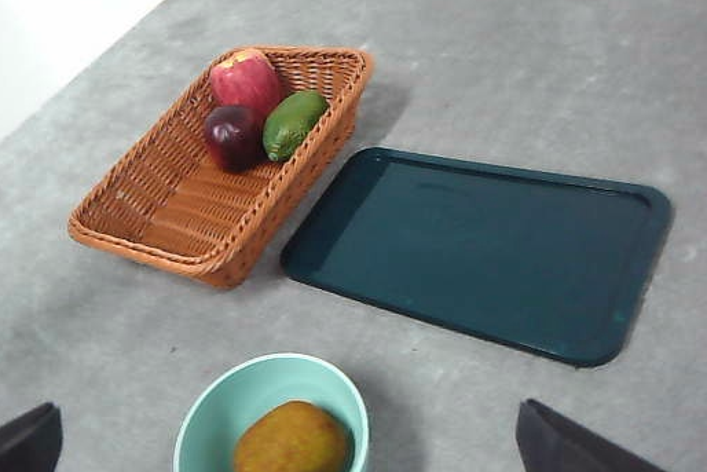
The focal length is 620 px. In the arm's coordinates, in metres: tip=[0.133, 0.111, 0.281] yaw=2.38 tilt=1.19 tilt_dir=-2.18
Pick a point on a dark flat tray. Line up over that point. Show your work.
Dark flat tray: at (483, 248)
Spot straight below the gripper: below the picture
Gap right in the picture: about 0.067 m
Gap up in the picture: about 0.283 m
Picture right, in the arm's axes = (cos(yaw), sin(yaw)) = (cos(2.38), sin(2.38)) = (-0.724, 0.690)
Picture up, in the arm's axes = (-sin(yaw), cos(yaw)) = (-0.690, -0.724)
Move = gap right * picture right + gap up * picture up = 0.067 * (-0.724, 0.690) + 0.283 * (-0.690, -0.724) = (-0.244, -0.159) m
Goal = tip + move = (0.133, 0.111) + (-0.244, -0.159) = (-0.111, -0.048) m
Distance to move = sqrt((-0.244)^2 + (-0.159)^2) = 0.291 m
Already lined up (within 0.02 m)? 0.291 >= 0.02, so no
